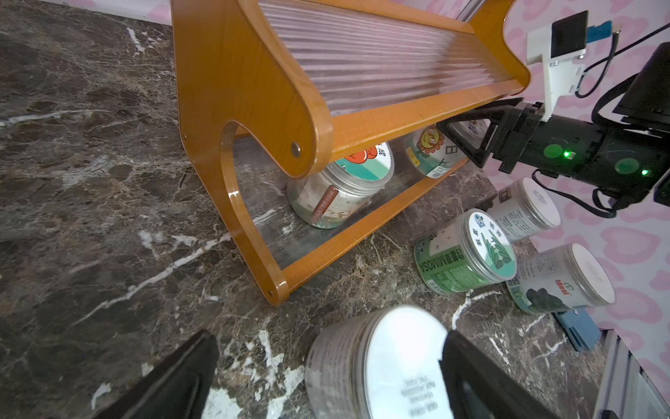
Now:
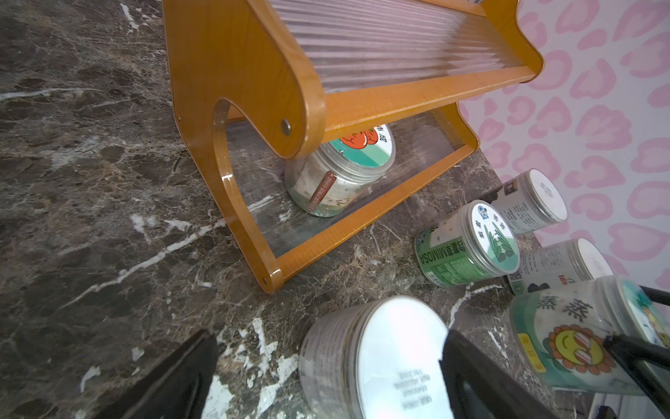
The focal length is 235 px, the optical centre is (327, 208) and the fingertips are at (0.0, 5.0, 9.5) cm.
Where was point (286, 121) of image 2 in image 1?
[296, 144]
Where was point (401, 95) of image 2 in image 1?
[399, 114]
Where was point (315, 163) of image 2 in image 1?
[318, 178]
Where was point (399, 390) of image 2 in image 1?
[406, 397]
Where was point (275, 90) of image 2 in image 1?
[285, 116]
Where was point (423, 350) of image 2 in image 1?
[427, 357]
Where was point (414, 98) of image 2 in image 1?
[411, 116]
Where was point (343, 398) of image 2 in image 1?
[351, 407]
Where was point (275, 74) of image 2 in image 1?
[285, 101]
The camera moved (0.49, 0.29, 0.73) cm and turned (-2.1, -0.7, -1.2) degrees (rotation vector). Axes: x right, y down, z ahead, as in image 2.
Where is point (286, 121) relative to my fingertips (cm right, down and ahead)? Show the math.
In image 1: (296, 144)
Lens distortion: small
Corrected for the turn = (296, 144) rotated by (2.1, 0.7, 1.2) degrees = (300, 134)
Disparity in x = 300 - 286 = 14 px
Pixels from centre = 300 - 327 = -27 px
Depth = (focal length × move right - pixels from centre × move ahead) / disparity = (235 × 0.49 - (-27) × 0.73) / 14 = (115.15 - (-19.71)) / 14 = 134.86 / 14 = 9.6 cm
Right of the camera ≈ -1.7 cm
Down from the camera ≈ -3.4 cm
From the fingertips = (right, down, depth) - fingertips = (-1.7, -3.4, 9.6) - (0.0, 5.0, 9.5) = (-1.7, -8.4, 0.1) cm
Would closing now pinch that exact spot? no
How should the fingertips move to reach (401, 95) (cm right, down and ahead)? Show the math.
In image 1: (399, 114)
Lens distortion: small
Corrected for the turn = (399, 114) rotated by (2.1, 0.7, 1.2) degrees = (405, 105)
Disparity in y = 105 - 95 = 10 px
Pixels from centre = 105 - 208 = -103 px
Depth = (focal length × move down - pixels from centre × move ahead) / disparity = (235 × 0.29 - (-103) × 0.73) / 10 = (68.15 - (-75.19)) / 10 = 143.34 / 10 = 14.3 cm
Right of the camera ≈ 4.5 cm
Down from the camera ≈ -6.5 cm
From the fingertips = (right, down, depth) - fingertips = (4.5, -6.5, 14.3) - (0.0, 5.0, 9.5) = (4.5, -11.5, 4.8) cm
Would closing now pinch that exact spot? no
